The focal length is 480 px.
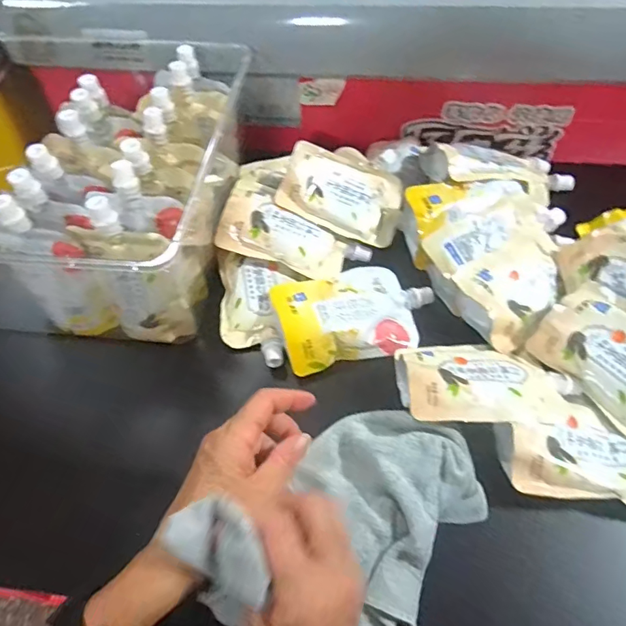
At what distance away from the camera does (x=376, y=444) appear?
377 mm

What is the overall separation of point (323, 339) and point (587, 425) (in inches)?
8.63

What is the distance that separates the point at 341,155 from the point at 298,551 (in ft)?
1.344

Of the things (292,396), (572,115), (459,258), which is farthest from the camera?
(572,115)

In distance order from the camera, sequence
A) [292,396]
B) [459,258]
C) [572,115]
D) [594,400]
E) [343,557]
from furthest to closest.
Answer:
[572,115]
[459,258]
[594,400]
[292,396]
[343,557]

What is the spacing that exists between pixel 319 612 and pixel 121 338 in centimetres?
31.2

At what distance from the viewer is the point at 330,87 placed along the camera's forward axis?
535 mm

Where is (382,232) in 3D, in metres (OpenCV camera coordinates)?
(0.073, -0.085, 0.505)

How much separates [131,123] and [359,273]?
0.874ft

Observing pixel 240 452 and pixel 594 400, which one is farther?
pixel 594 400

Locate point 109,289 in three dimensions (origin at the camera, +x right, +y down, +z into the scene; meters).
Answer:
(-0.173, -0.020, 0.409)

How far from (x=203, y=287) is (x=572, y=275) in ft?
1.152

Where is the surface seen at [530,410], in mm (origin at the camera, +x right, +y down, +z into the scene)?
(168, 75, 379)

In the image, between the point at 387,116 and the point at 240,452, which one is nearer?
the point at 240,452

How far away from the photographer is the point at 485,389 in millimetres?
384

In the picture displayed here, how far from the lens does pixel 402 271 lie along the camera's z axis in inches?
19.48

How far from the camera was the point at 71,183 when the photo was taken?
42.3 centimetres

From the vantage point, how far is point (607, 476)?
0.359 metres

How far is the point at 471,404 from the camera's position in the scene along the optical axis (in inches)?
14.84

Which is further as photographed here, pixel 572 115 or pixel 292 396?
pixel 572 115

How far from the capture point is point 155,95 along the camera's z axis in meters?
0.430

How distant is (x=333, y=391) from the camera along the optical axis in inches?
17.19
